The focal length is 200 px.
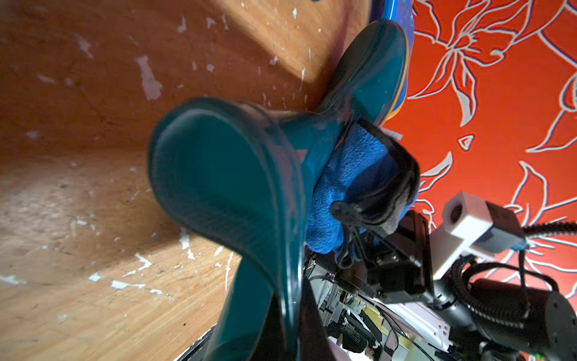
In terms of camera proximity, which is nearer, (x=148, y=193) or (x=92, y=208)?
(x=92, y=208)

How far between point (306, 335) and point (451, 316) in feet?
1.02

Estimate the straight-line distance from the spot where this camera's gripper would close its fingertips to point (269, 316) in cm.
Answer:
2.5

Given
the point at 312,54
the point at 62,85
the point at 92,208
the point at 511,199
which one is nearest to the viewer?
the point at 62,85

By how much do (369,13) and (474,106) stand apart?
47.2cm

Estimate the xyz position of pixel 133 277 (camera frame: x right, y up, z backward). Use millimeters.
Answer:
(-102, -62, -130)

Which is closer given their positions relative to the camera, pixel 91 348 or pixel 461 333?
pixel 91 348

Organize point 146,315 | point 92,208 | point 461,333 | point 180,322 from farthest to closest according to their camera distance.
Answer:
1. point 461,333
2. point 180,322
3. point 146,315
4. point 92,208

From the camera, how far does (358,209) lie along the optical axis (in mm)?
190

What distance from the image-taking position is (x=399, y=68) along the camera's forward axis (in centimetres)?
23.1

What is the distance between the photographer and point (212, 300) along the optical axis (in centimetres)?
21.1

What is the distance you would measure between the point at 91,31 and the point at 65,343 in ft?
0.49

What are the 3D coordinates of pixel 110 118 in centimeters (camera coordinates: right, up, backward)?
(-8.6, 2.5, -9.5)

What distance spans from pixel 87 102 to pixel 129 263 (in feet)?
0.29

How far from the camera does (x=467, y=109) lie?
579 millimetres

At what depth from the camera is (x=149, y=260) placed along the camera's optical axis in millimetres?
135

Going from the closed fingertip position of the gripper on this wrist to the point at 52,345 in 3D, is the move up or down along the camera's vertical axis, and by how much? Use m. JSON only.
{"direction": "down", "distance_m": 0.033}

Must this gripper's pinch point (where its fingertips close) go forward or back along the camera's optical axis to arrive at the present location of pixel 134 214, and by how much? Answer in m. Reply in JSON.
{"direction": "forward", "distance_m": 0.023}

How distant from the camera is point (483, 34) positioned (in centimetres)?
54.7

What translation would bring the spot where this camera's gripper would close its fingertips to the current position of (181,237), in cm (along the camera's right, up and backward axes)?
(-8.3, 0.7, -5.6)

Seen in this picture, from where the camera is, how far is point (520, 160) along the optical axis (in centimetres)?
53.2

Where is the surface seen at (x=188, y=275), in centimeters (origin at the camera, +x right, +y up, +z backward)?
(-8.7, -7.9, -17.0)

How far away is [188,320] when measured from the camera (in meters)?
0.19

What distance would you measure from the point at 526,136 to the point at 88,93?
825mm

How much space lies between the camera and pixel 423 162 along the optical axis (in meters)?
0.64

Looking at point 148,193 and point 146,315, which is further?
point 146,315

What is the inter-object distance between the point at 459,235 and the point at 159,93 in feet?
0.90
